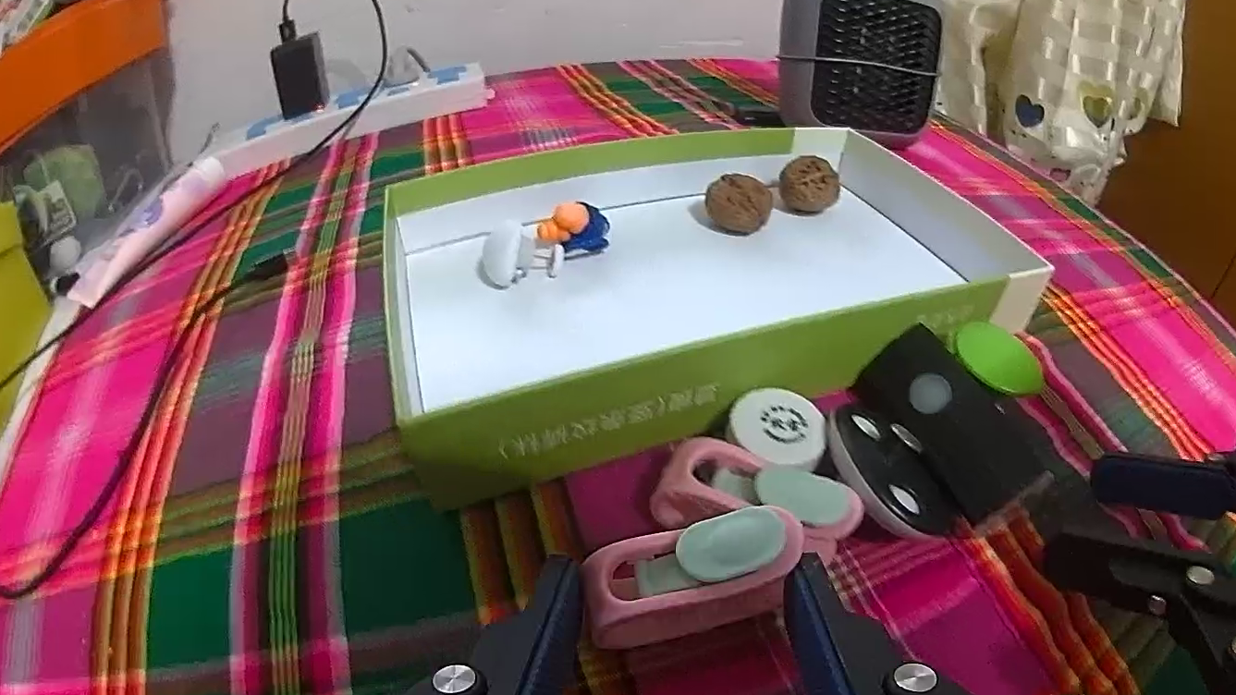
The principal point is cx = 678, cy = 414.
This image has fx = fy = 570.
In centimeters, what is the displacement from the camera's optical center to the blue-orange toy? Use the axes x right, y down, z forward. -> (-4.2, -7.9, 21.7)
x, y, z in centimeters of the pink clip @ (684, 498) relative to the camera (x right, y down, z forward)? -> (0.1, 1.7, 13.3)
